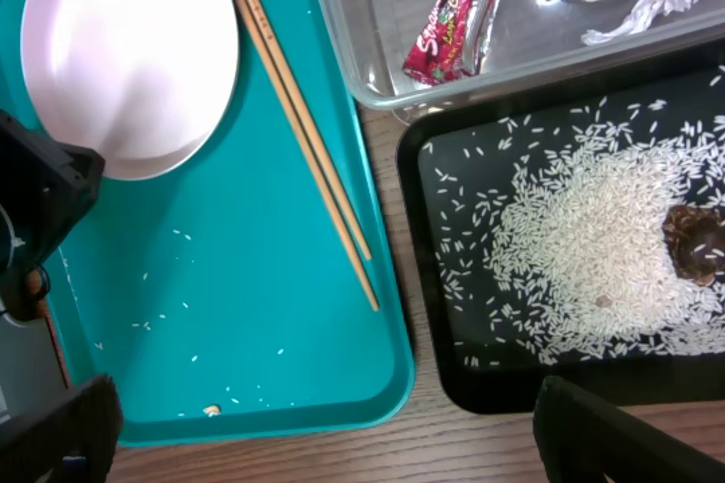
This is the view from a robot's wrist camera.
Looking at this wrist-camera photo, should the end effector go up or down to be pointed right at the red wrapper at (445, 39)?
Answer:
Up
Is the teal tray at (235, 334) positioned less than 63 centimetres from the arm's fingertips? Reply YES or NO.
Answer:
YES
Estimate the left/right move needed to align the gripper with the red wrapper at (445, 39).
Answer:
7.1 centimetres right
